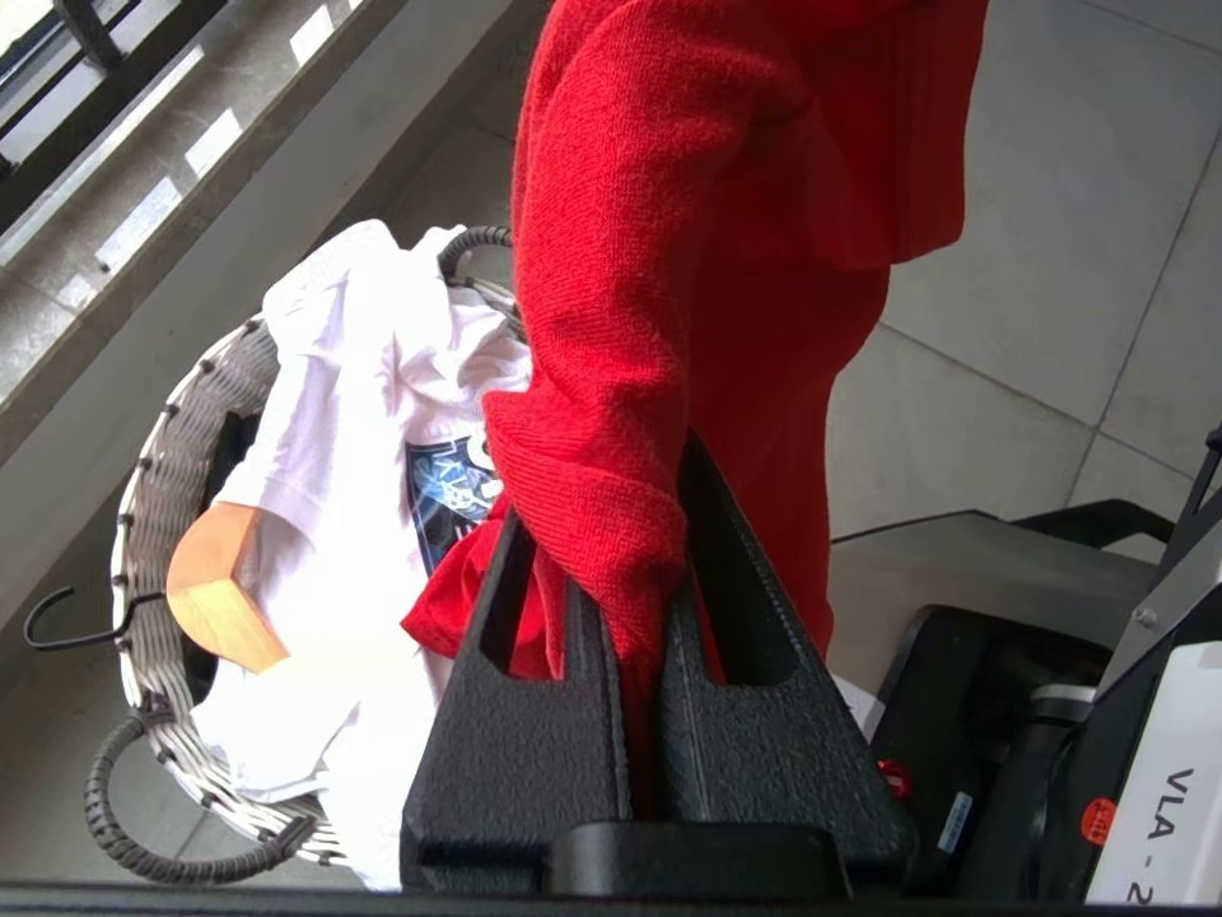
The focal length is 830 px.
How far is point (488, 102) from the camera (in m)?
1.063
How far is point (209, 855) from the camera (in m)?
0.775
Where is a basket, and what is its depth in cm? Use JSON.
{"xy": [157, 511], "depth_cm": 57.0}
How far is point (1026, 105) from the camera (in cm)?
108.3
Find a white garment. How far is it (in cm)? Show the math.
Position in the image: (362, 382)
Edge pixels: (262, 800), (410, 249)
Size in pixels = √((410 − 262)² + (800 − 249)²) = 571 px
Actual size ≈ 36.9 cm
Depth = focal length × actual size ÷ size in pixels = 830 × 36.9 ÷ 571 = 53.6 cm
